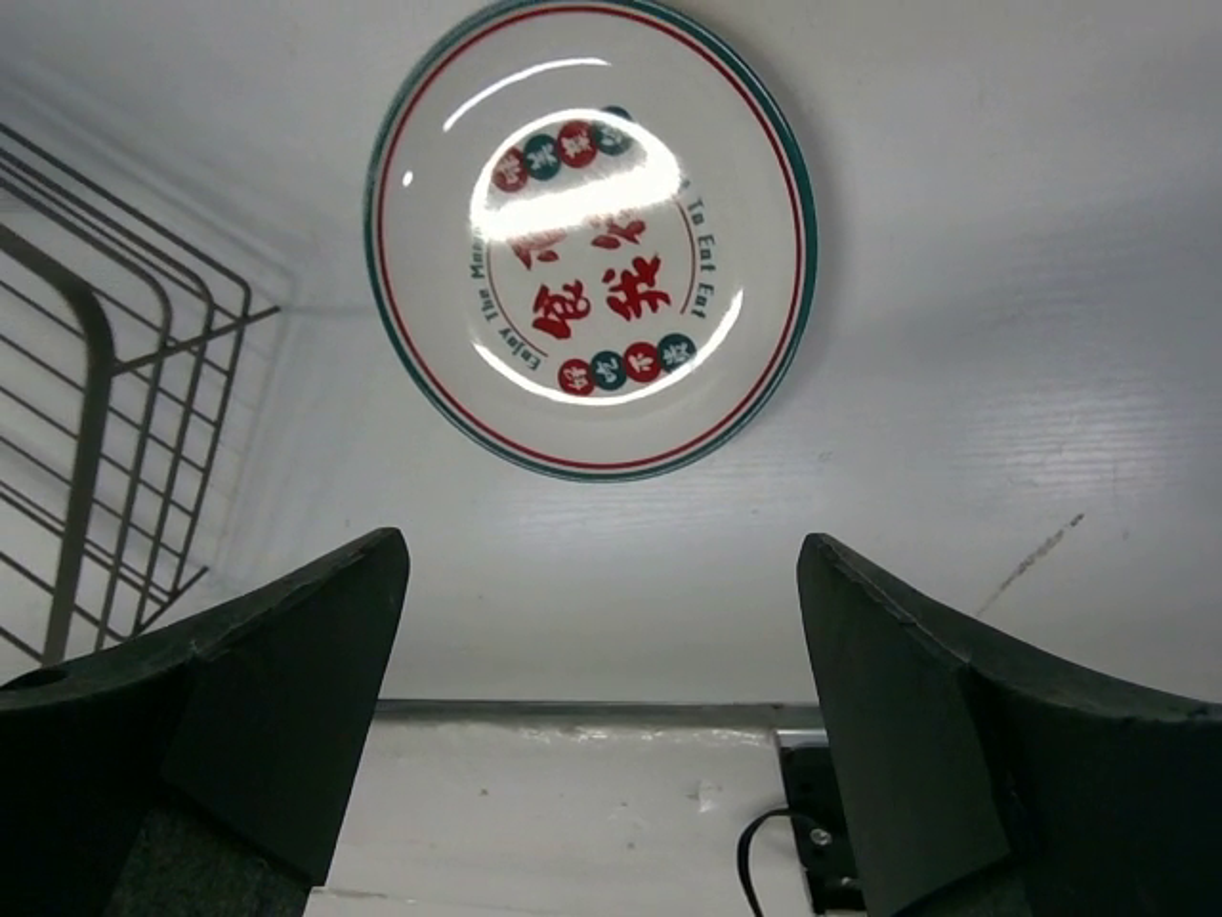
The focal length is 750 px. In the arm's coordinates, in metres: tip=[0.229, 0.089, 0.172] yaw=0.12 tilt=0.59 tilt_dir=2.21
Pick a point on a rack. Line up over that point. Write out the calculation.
Rack: pixel (117, 463)
Spot straight below the gripper: (732, 367)
Offset right in the image: about -0.332 m
Offset up in the image: about -0.079 m
Image right, in the arm's axes = (cos(yaw), sin(yaw)) = (cos(0.12), sin(0.12)) = (0.993, 0.120)
Image up, in the arm's axes = (-sin(yaw), cos(yaw)) = (-0.120, 0.993)
Move = offset right * image right + offset up * image up = -0.332 * (0.993, 0.120) + (-0.079) * (-0.120, 0.993) = (-0.320, -0.118) m
Target = tip + move = (0.229, 0.089) + (-0.320, -0.118) = (-0.091, -0.029) m
Length of the move = sqrt((-0.320)^2 + (-0.118)^2) = 0.341 m
Lined up already (within 0.02 m)? 0.341 >= 0.02, so no
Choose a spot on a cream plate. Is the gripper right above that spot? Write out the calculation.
Cream plate: pixel (592, 209)
Spot straight below the gripper: (732, 367)
Offset right in the image: about -0.058 m
Offset up in the image: about 0.056 m
Image right, in the arm's axes = (cos(yaw), sin(yaw)) = (cos(0.12), sin(0.12)) = (0.993, 0.120)
Image up, in the arm's axes = (-sin(yaw), cos(yaw)) = (-0.120, 0.993)
Move = offset right * image right + offset up * image up = -0.058 * (0.993, 0.120) + 0.056 * (-0.120, 0.993) = (-0.064, 0.049) m
Target = tip + move = (0.229, 0.089) + (-0.064, 0.049) = (0.165, 0.138) m
Length of the move = sqrt((-0.064)^2 + 0.049^2) = 0.081 m
Lined up (within 0.02 m)? 0.081 >= 0.02, so no
